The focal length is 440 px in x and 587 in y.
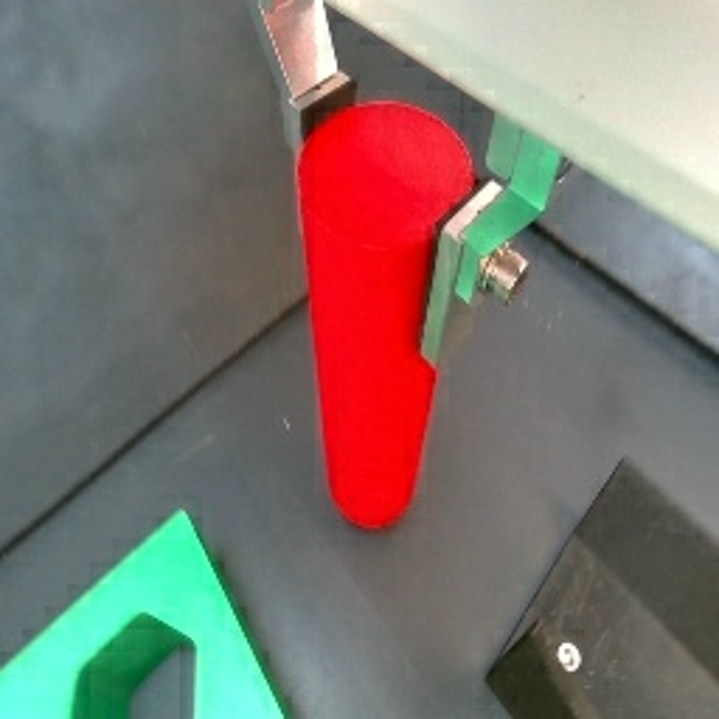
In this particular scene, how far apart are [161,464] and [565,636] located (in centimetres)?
23.8

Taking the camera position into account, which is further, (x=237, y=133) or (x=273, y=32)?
(x=237, y=133)

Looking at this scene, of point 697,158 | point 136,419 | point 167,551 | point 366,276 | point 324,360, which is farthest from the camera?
point 136,419

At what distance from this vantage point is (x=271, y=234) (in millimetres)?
311

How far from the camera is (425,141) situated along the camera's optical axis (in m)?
0.13

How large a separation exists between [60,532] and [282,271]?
0.603 feet

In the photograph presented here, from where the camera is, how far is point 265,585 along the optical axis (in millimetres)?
239

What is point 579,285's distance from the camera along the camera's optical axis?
13.11 inches

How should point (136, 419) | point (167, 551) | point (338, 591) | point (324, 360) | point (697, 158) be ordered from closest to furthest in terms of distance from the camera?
point (697, 158) < point (324, 360) < point (167, 551) < point (338, 591) < point (136, 419)

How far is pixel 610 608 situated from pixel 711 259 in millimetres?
195

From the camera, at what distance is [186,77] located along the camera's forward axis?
279 mm

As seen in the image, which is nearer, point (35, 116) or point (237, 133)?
point (35, 116)

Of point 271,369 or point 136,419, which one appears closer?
point 136,419

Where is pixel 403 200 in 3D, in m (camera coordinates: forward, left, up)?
(0.121, -0.014, 0.033)

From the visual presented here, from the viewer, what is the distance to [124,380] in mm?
270

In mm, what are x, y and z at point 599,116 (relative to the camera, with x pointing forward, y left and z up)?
(61, -35, 26)

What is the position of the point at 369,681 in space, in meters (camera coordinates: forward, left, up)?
(0.216, -0.009, -0.118)

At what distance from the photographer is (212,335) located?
0.29 metres

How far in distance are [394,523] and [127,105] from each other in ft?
0.81

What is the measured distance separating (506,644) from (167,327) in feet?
0.79

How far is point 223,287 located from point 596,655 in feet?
0.87

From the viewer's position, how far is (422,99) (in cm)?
35.9

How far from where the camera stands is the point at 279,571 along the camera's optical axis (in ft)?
0.80
